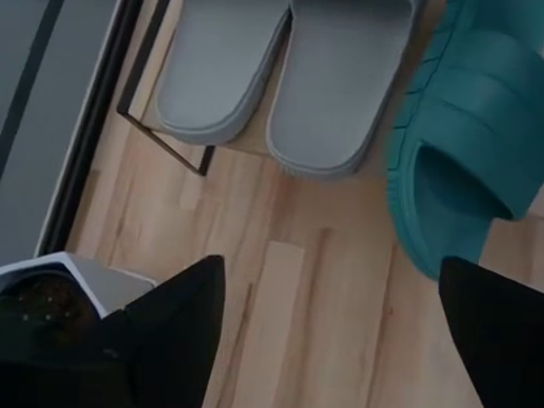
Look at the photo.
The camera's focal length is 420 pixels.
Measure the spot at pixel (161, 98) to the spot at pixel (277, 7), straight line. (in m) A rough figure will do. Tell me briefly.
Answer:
approx 0.12 m
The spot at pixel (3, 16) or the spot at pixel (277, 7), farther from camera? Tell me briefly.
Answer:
Looks like the spot at pixel (3, 16).
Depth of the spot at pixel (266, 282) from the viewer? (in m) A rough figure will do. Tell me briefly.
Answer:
Estimated at 0.47 m.
